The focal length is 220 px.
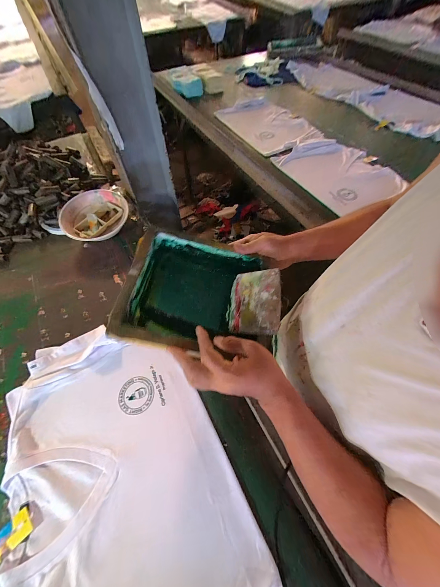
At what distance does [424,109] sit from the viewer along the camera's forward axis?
3.545ft

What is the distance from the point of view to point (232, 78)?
4.583ft

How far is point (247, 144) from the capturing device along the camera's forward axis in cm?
101.9

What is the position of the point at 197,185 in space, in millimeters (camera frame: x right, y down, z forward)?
(-221, -1074, 2181)

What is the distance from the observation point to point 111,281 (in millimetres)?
619

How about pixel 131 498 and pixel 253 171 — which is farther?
pixel 253 171

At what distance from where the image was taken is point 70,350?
1.652ft

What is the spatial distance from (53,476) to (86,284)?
1.363 feet

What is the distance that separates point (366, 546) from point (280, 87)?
1892 mm

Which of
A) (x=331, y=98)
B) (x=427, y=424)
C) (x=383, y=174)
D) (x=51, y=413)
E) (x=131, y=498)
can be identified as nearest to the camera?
(x=427, y=424)

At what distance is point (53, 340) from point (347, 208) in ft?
3.27

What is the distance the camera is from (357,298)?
287 millimetres

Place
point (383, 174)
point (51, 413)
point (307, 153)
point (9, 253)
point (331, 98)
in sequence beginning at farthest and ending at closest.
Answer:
1. point (331, 98)
2. point (307, 153)
3. point (383, 174)
4. point (9, 253)
5. point (51, 413)

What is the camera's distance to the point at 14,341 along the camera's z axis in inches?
20.69

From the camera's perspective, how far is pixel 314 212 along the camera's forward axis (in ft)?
2.60

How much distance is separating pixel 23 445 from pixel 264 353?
0.49 metres

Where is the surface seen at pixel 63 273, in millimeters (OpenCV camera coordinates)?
(-440, -57, 617)

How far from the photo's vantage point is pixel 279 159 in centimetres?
95.9

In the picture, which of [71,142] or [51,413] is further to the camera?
[71,142]

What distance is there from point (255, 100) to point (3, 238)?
4.508ft

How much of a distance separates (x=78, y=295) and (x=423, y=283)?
2.250 ft

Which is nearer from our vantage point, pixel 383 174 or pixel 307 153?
pixel 383 174

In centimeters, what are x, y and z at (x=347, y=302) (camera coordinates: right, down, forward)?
(17.6, 1.3, 30.4)
